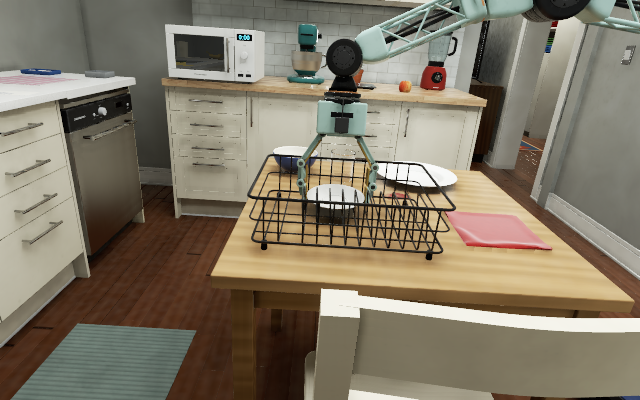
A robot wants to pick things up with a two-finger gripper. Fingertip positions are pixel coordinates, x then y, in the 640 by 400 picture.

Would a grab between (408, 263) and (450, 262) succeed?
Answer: No

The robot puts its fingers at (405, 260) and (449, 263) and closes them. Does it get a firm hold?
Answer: No

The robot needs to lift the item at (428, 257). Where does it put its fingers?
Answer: [[404, 256], [445, 256]]

